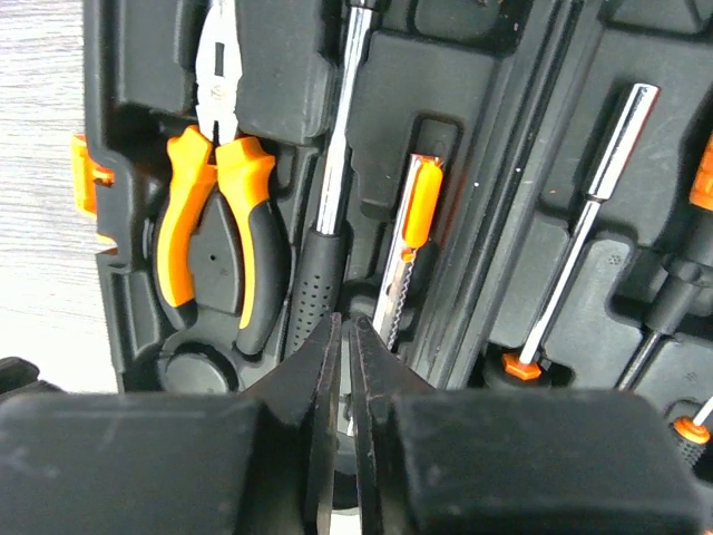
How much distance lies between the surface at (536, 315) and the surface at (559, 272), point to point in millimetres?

18mm.

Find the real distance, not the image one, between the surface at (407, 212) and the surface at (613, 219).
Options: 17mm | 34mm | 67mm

67mm

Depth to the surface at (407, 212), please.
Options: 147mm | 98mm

147mm

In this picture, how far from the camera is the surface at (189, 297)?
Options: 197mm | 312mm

197mm

